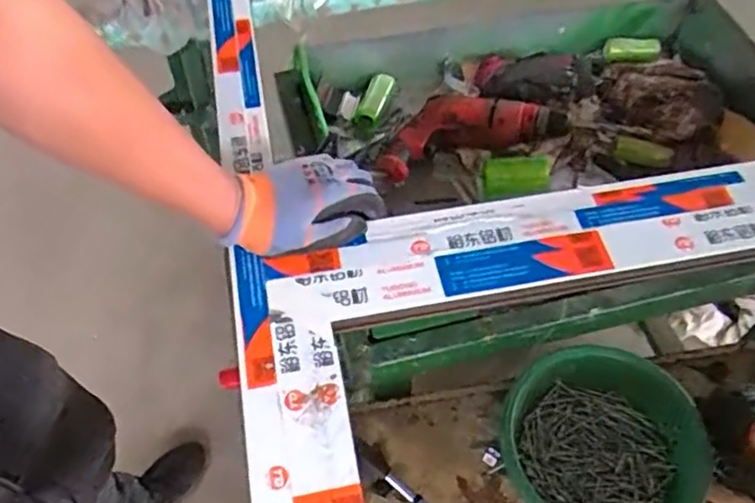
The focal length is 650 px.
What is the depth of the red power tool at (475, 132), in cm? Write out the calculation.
Edge pixels: (376, 170), (565, 113)
Actual span across the line of sight ≈ 28.4 cm
Span in the image = sqrt((565 - 376)^2 + (170 - 113)^2) = 197 px
Distance = focal length * actual span / span in the image = 650 * 28.4 / 197 = 93.7 cm
